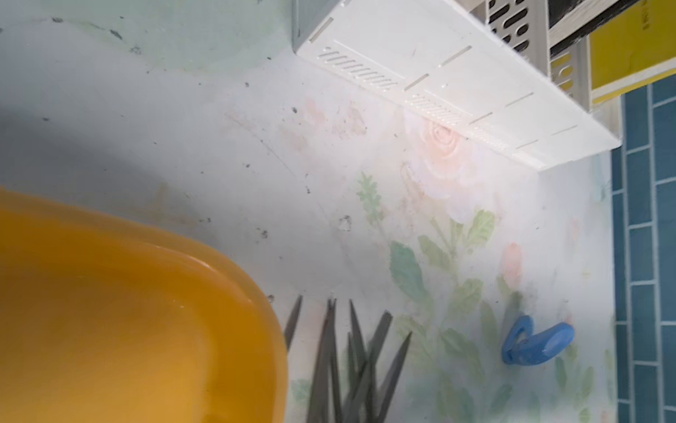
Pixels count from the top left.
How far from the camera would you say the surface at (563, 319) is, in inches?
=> 17.4 inches
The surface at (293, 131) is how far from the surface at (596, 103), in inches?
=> 13.2 inches
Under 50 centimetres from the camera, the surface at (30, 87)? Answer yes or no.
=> yes
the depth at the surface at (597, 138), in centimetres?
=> 35.8 centimetres
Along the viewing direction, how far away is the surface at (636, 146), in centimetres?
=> 64.2 centimetres
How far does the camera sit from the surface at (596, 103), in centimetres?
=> 38.7 centimetres
